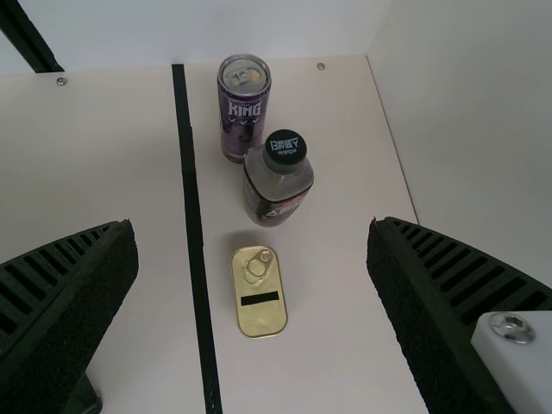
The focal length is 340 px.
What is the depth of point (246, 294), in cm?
38.1
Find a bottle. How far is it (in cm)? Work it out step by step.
Location: (279, 180)
Edge pixels: (243, 182), (312, 173)
Size in the image = sqrt((312 - 243)**2 + (182 - 173)**2) = 70 px
Actual size ~ 7.4 cm
Depth = focal length * actual size / size in the image = 340 * 7.4 / 70 = 35.9 cm
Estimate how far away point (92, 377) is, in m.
0.374
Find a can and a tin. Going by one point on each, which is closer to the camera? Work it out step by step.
Can: at (244, 79), depth ~ 34.9 cm
Tin: at (255, 267), depth ~ 39.1 cm
Depths: 34.9 < 39.1
Answer: can
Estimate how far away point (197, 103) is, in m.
0.507
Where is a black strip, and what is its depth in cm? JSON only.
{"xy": [208, 358], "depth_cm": 39.5}
